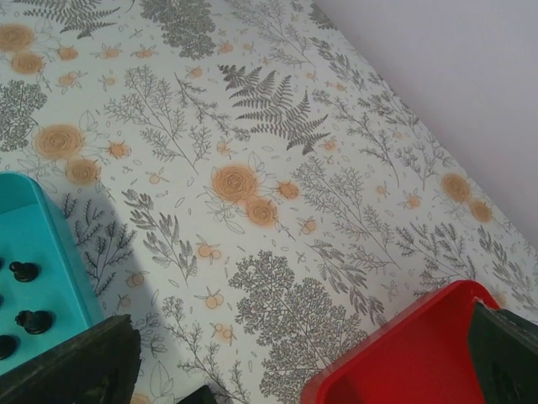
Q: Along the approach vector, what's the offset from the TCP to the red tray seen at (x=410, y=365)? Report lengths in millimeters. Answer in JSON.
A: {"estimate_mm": 165}
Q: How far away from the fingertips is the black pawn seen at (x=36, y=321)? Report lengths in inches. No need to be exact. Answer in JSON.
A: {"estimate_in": 11}
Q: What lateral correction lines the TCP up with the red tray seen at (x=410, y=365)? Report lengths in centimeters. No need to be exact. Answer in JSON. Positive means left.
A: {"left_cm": -9}
